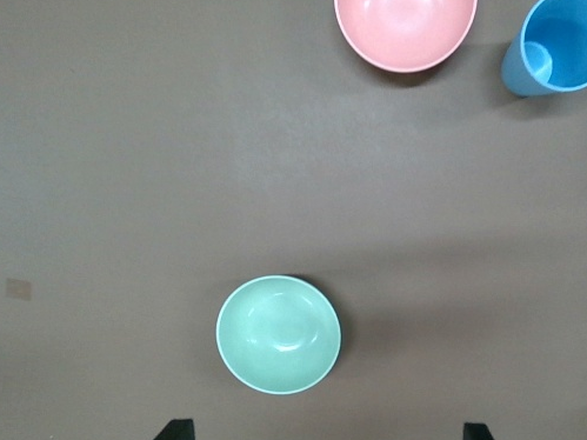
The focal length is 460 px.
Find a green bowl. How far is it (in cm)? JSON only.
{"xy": [278, 326], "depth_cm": 53.9}
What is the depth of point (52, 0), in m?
0.482
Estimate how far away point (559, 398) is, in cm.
55.8
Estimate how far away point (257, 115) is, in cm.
50.2
